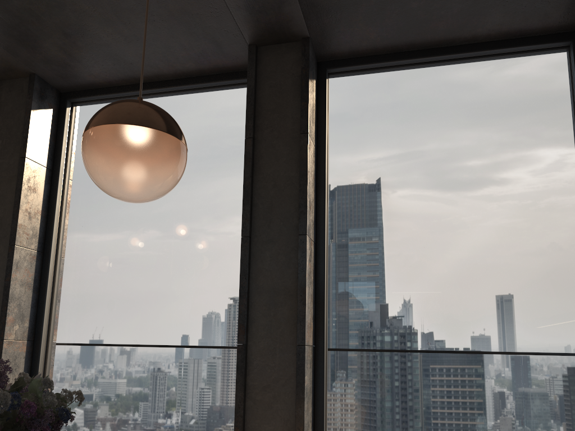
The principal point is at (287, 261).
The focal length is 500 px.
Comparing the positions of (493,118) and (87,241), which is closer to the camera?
(493,118)

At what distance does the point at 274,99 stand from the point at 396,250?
3.76 feet

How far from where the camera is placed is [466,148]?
9.50ft

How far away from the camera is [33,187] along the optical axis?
132 inches

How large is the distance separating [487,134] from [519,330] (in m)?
1.13

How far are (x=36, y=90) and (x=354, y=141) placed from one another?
2.20 metres

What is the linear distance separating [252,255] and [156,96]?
1.48 meters

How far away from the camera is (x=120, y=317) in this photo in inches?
128

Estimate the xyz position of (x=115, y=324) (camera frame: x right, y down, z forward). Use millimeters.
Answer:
(-1121, 413, 3242)

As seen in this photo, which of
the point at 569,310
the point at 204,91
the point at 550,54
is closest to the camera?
the point at 569,310

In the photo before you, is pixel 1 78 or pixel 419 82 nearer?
pixel 419 82

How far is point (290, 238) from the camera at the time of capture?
2776mm

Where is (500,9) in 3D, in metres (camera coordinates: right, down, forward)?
(1.15, -1.35, 2.67)

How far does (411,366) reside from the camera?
9.05 ft

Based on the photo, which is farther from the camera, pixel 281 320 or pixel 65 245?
pixel 65 245

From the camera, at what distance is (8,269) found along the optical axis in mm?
3161

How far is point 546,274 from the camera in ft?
8.77

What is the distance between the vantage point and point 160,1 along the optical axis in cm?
267

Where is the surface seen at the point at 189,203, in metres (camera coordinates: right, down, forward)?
(-0.65, -0.38, 3.27)

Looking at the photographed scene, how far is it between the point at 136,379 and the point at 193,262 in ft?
2.70

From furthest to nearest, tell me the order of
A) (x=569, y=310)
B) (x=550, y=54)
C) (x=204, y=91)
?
(x=204, y=91)
(x=550, y=54)
(x=569, y=310)

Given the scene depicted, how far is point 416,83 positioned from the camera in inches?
120

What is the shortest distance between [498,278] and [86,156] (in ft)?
7.59
